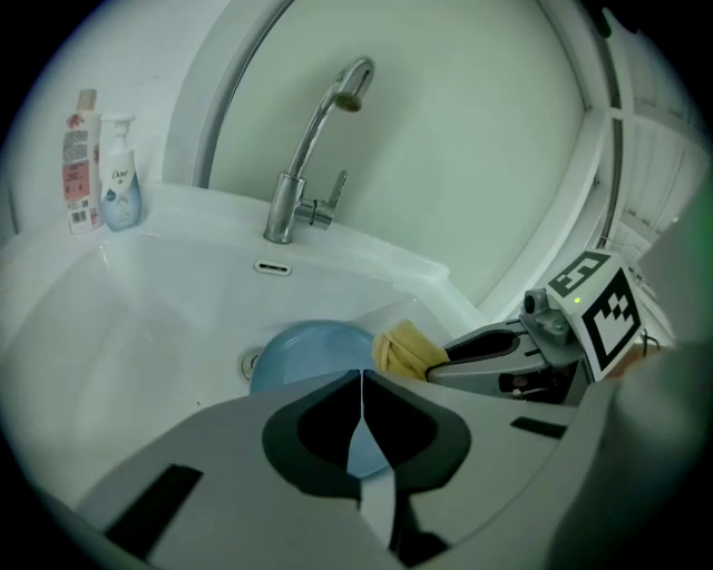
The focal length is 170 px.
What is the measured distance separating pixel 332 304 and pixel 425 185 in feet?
1.465

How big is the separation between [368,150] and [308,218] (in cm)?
27.7

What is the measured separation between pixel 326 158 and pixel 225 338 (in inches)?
17.24

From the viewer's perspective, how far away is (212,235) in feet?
0.631

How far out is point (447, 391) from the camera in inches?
2.73

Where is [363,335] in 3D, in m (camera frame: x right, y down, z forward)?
(0.011, 0.099, 0.330)

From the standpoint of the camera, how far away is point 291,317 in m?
0.285

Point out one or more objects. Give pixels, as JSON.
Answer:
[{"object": "drain", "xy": [253, 363]}]

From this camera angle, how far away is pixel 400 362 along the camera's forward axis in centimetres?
16.3

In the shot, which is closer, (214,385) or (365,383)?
(365,383)

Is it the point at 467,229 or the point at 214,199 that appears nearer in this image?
the point at 214,199

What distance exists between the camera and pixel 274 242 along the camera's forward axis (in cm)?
25.2

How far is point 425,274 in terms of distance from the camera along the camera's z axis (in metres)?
0.465

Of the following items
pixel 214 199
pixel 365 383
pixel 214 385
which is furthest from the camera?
pixel 214 199

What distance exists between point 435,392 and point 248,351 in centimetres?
27.5

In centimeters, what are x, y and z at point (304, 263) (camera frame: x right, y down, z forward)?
(-8.4, -3.6, 25.6)

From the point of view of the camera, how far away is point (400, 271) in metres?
0.405

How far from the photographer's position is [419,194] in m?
0.463
